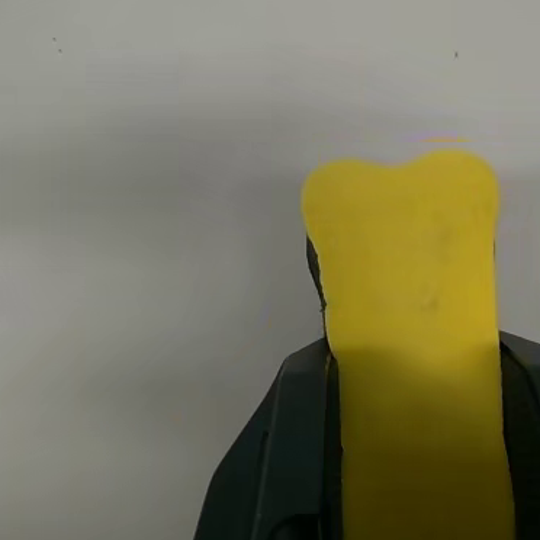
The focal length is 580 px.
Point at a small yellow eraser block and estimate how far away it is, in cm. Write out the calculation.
Pixel: (401, 235)
Opposite edges: (339, 371), (498, 362)
Size in pixels = √((498 - 339)² + (371 - 362)²) = 159 px
Physical size ≈ 2.3 cm
Depth = focal length × physical size / size in pixels = 580 × 2.3 / 159 = 8.4 cm
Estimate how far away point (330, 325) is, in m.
0.09
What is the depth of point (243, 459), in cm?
6.8
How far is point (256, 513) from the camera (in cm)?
6.2
